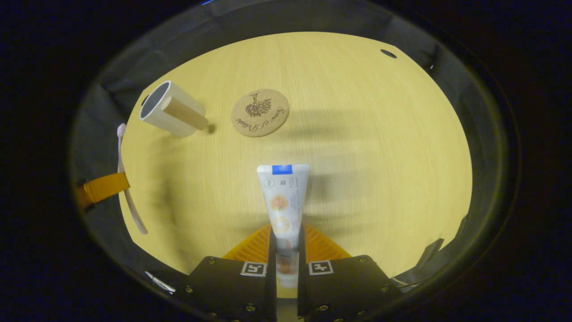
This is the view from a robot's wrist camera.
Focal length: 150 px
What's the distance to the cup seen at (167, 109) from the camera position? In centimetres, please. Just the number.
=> 11.2
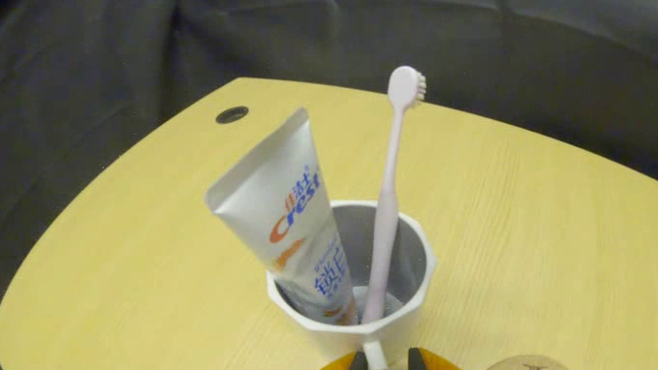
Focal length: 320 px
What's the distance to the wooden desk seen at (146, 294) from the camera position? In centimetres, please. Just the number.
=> 28.7
